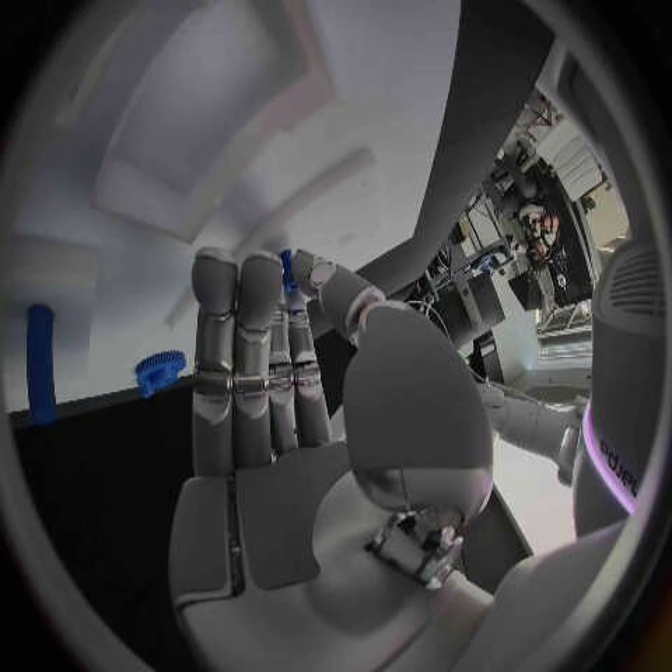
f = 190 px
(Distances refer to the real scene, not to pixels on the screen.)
d(the spot at pixel <345, 172>, the spot at pixel <297, 213>) - 3 cm
the spot at pixel <458, 287> depth - 104 cm
the spot at pixel <458, 287> to the spot at pixel <360, 188> dist - 125 cm
the spot at pixel <345, 172> camera range - 9 cm
depth at the spot at pixel <360, 188> - 10 cm
the spot at pixel <370, 170> camera range - 9 cm
the spot at pixel <405, 230> distance from viewpoint - 19 cm
camera depth of the spot at pixel <322, 185> - 9 cm
